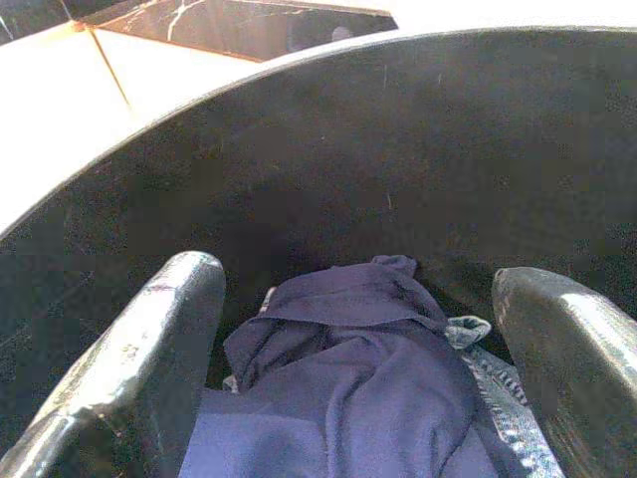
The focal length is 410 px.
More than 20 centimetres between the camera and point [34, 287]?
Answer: nope
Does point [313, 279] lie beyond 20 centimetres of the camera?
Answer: yep
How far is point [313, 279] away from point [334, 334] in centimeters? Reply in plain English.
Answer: In the real scene, point [313, 279] and point [334, 334] are separated by 4.5 centimetres, point to point.
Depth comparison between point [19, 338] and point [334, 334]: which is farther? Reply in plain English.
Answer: Out of point [19, 338] and point [334, 334], the one further from the camera is point [334, 334].
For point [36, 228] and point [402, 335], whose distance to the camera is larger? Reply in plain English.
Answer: Of the two, point [36, 228] and point [402, 335], the farther is point [402, 335].
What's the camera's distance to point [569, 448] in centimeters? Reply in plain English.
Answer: Point [569, 448] appears at a camera distance of 6.7 centimetres.
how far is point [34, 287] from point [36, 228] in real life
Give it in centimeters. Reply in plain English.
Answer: The estimated distance from point [34, 287] to point [36, 228] is 2.2 centimetres.
